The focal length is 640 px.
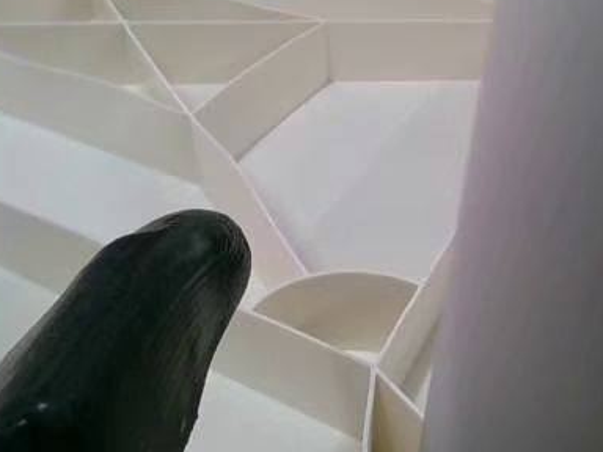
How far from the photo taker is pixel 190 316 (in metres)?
0.079

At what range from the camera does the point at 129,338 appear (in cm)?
7.0

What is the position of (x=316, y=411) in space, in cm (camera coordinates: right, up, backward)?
(0.4, -4.1, -14.4)

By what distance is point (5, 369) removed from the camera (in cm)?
6.8

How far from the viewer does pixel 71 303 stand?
2.88 inches

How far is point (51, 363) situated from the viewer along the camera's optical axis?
0.066 m

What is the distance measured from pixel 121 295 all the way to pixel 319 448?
8.0cm

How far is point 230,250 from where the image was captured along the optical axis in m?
0.090

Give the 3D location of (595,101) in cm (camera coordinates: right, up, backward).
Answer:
(2.3, 1.0, -4.6)

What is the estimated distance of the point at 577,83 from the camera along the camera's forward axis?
0.153 ft

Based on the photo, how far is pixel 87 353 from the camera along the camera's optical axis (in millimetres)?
67

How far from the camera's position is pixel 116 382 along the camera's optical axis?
0.218 feet

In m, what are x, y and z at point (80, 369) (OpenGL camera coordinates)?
(-0.021, -0.014, -0.065)
